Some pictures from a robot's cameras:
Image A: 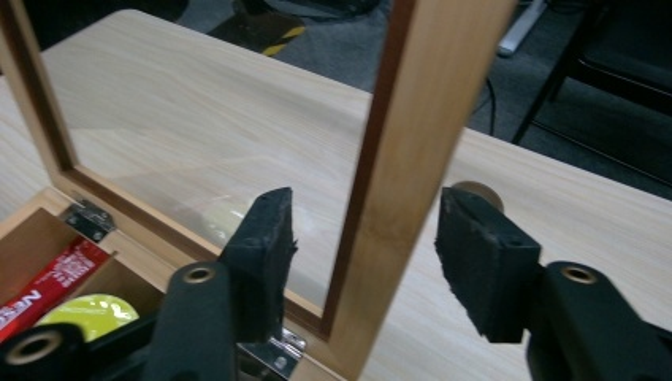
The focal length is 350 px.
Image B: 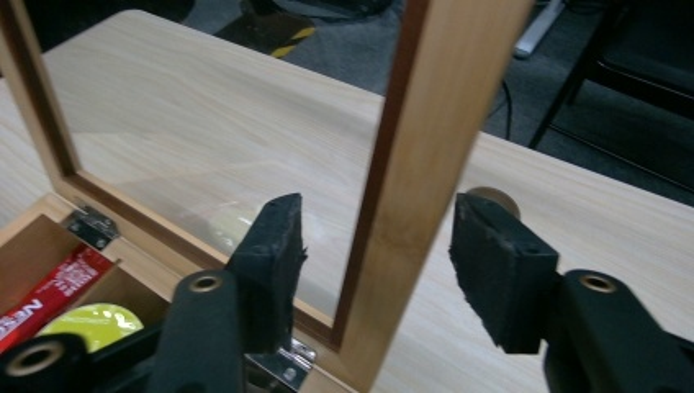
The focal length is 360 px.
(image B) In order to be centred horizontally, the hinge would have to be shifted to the right.
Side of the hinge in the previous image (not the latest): left.
